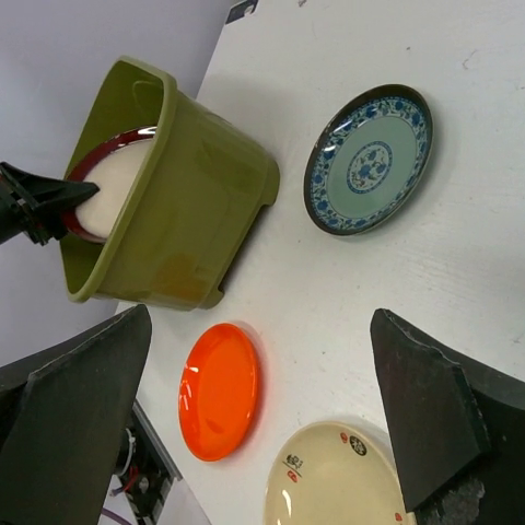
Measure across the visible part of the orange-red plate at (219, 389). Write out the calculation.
Actual span ≈ 14.9 cm
Edge pixels: (220, 324), (220, 459)
Span in the image = 459 − 324 = 135 px
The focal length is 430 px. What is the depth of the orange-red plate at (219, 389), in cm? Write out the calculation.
Distance from the camera = focal length × actual span / span in the image = 430 × 14.9 / 135 = 47.5 cm
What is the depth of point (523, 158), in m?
0.302
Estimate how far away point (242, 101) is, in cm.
66.7
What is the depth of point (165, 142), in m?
0.407
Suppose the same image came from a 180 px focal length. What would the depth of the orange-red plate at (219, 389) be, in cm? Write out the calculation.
Distance from the camera = focal length × actual span / span in the image = 180 × 14.9 / 135 = 19.9 cm
